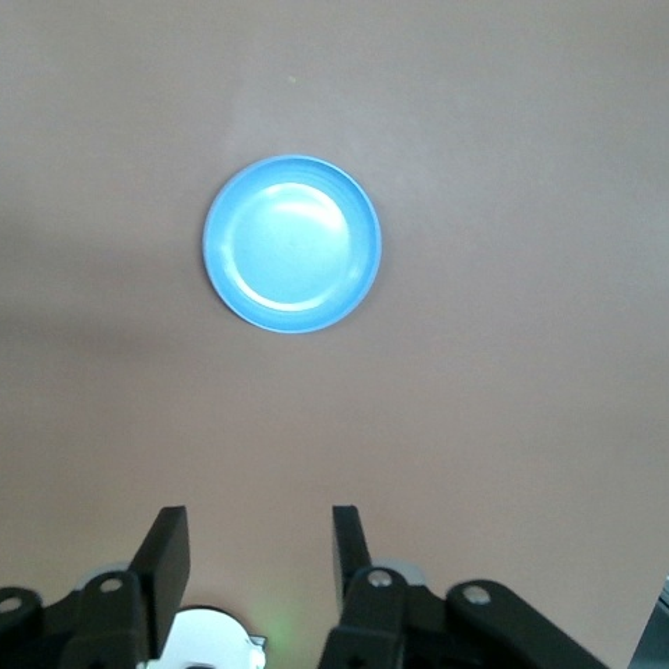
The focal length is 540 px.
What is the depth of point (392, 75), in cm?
58.8
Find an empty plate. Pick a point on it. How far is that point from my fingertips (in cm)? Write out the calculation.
Where the fingertips would meet: pixel (259, 533), depth ≈ 16.4 cm
Empty plate: pixel (293, 244), depth ≈ 61.8 cm
Ahead = object depth - fingertip depth = 61.8 - 16.4 = 45.4 cm
Right of the fingertips ≈ 0.9 cm
Down from the fingertips ≈ -16.5 cm
Straight-line distance = √(ahead² + right² + down²) = √(45.4² + 0.9² + (-16.5)²) = 48.3 cm
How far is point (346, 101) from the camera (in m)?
0.59
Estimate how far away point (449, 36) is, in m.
0.58
